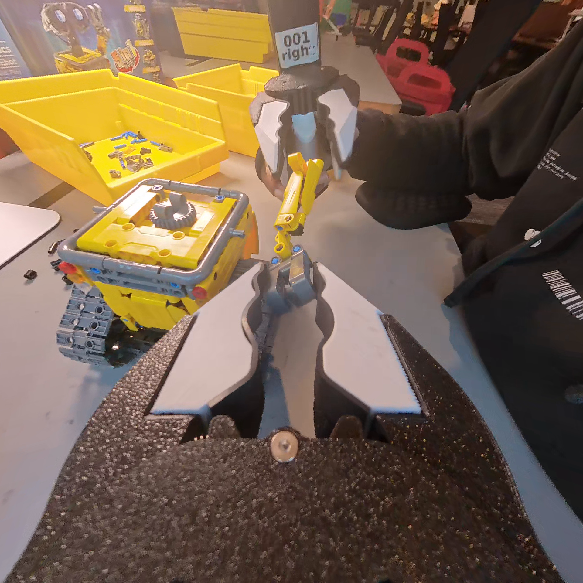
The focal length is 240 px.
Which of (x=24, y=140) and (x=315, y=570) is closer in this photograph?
(x=315, y=570)

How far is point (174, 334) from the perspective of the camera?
0.281 feet

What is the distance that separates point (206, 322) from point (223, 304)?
1.2 cm

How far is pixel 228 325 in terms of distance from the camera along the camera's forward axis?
9.0 cm

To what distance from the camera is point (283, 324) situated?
0.25 metres

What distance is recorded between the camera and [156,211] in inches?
6.06

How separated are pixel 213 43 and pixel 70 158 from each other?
789 mm

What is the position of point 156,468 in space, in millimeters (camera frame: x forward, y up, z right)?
(49, -35, -27)

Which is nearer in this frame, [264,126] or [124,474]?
[124,474]

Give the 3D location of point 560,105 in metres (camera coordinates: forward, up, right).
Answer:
(0.241, 0.184, 0.265)

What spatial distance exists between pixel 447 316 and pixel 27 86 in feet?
2.28

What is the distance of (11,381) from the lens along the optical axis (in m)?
0.20

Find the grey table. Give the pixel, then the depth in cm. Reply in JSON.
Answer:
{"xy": [362, 252], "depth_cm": 32.7}

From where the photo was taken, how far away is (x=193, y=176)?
399mm

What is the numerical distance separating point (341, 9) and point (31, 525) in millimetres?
4656

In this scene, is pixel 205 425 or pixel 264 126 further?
pixel 264 126

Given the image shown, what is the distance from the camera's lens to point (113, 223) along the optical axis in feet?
0.50

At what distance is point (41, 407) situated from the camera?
18.8 cm
